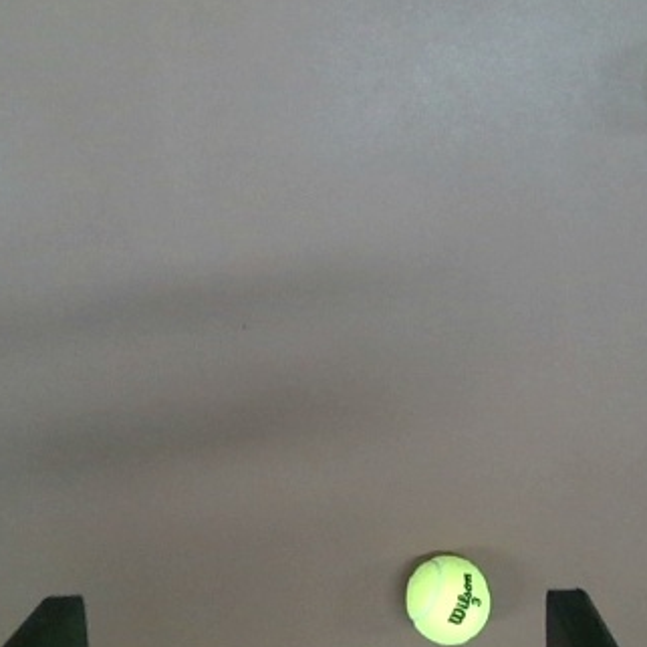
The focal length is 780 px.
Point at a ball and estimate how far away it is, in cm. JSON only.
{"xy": [448, 599], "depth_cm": 61.2}
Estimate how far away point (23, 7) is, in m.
0.57
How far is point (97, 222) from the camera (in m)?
0.61
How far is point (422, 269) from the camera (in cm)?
61.3
